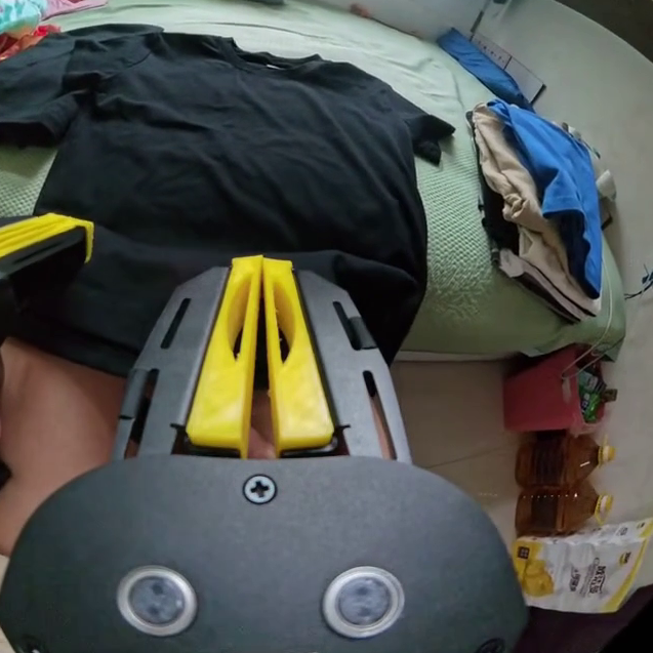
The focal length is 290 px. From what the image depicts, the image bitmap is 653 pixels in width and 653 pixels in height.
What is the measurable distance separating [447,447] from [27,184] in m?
1.091

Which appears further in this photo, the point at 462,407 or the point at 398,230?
the point at 462,407

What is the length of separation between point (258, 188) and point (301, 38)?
61.6cm

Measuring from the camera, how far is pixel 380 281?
0.284 metres

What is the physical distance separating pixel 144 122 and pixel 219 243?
0.215m

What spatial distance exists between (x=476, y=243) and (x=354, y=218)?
0.185 meters

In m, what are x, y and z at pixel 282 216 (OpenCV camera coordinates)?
(-0.043, -0.110, 0.271)

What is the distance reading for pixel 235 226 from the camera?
25.7 cm

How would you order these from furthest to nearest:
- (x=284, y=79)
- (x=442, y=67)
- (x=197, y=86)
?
(x=442, y=67)
(x=284, y=79)
(x=197, y=86)

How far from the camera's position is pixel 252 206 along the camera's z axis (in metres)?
0.263

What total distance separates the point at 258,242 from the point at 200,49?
436 mm

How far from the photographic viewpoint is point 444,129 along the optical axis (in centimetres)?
40.4

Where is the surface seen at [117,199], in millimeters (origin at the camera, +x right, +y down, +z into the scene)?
(-210, -123, 216)

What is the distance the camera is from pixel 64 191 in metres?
0.192

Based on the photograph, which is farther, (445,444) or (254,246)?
(445,444)

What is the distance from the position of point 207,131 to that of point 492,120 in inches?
18.69

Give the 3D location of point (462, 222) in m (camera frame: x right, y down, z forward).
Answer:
(0.191, -0.131, 0.355)

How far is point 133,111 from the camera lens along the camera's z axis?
0.241m

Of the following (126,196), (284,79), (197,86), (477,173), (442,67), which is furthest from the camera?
(442,67)

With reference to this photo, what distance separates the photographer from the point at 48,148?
0.194 m

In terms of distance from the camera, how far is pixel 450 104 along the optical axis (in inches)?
21.19

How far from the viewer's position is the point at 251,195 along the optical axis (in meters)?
0.264

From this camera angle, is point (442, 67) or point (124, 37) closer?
point (124, 37)
